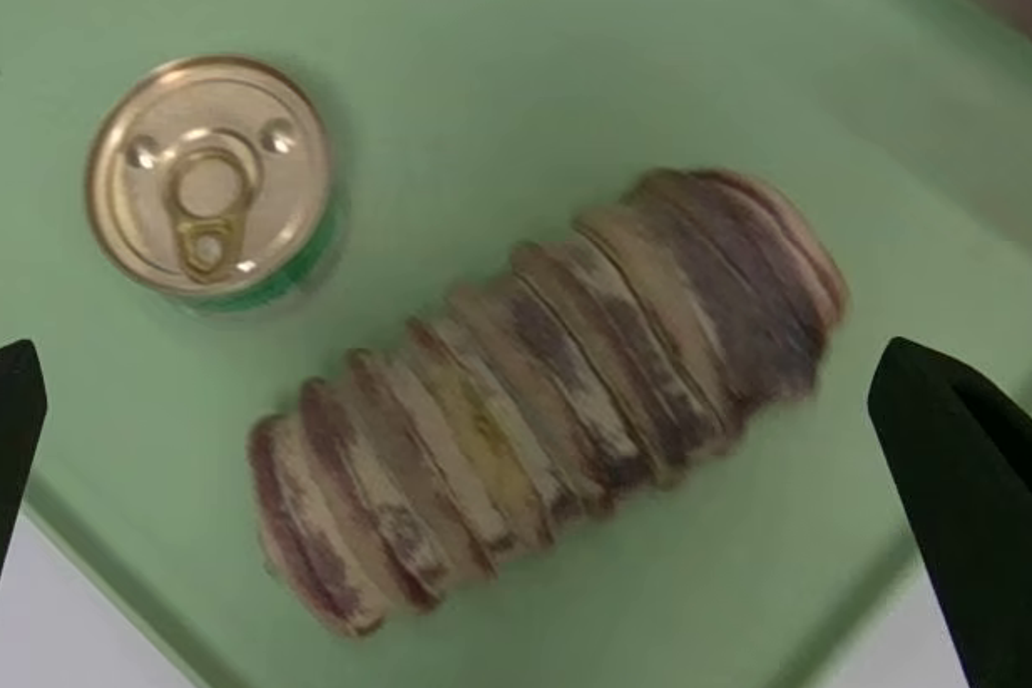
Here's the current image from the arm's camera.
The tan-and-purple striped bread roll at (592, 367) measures 2.5 inches across.
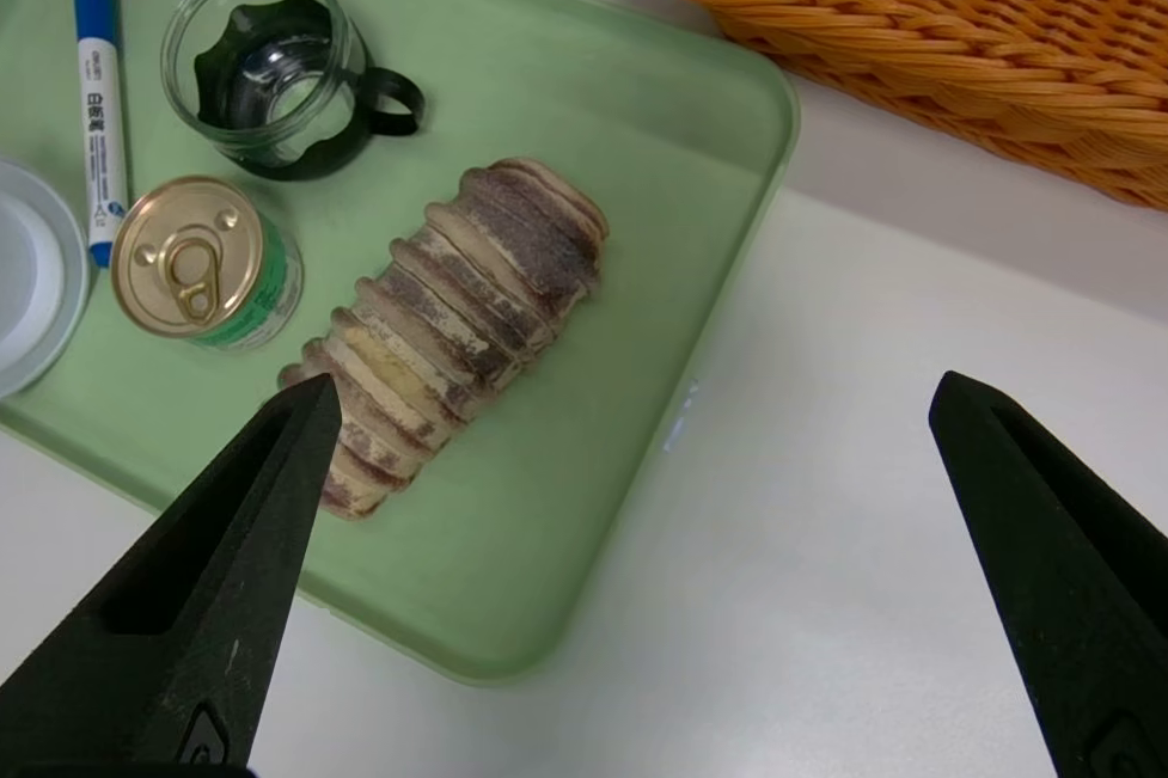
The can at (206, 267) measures 2.9 inches across.
